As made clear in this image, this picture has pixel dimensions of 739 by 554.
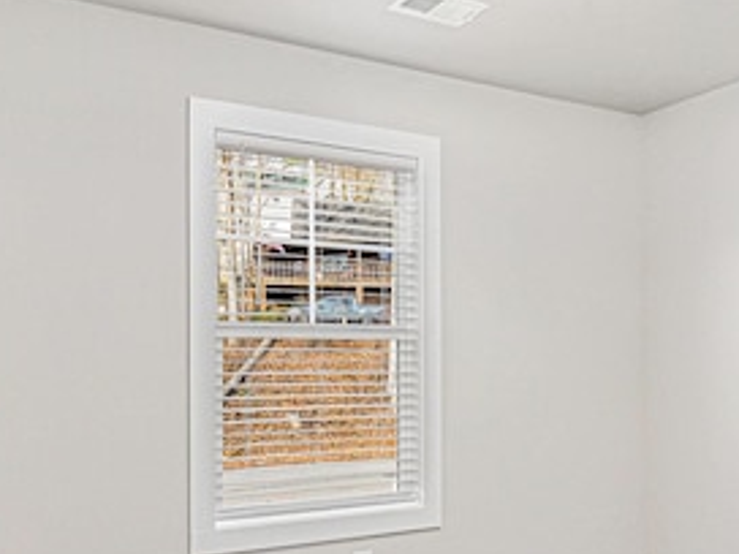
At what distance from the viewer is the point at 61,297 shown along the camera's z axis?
3.10 m

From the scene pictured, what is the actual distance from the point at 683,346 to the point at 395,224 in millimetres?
1540

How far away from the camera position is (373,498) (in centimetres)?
367

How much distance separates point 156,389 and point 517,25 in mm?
1879

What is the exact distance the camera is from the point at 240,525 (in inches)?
131

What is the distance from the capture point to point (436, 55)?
369 cm

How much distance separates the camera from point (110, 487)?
3.09m

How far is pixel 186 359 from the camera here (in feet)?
10.8

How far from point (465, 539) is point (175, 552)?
1285 millimetres

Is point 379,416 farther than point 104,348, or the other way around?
point 379,416

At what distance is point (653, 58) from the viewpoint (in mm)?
3678

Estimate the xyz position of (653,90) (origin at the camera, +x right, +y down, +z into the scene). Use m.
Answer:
(1.32, -0.84, 4.10)

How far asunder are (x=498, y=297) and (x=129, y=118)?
1.71 metres

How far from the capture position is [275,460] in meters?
3.49

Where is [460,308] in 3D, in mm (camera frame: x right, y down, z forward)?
(407, 147, 3868)

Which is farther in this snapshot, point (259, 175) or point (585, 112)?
point (585, 112)

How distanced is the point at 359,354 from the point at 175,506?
1.00 m

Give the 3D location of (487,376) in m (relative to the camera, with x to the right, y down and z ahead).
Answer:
(0.54, 0.45, 3.91)

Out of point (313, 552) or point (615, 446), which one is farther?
point (615, 446)

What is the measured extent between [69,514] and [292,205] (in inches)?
56.6

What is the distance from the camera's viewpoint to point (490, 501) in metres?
3.84
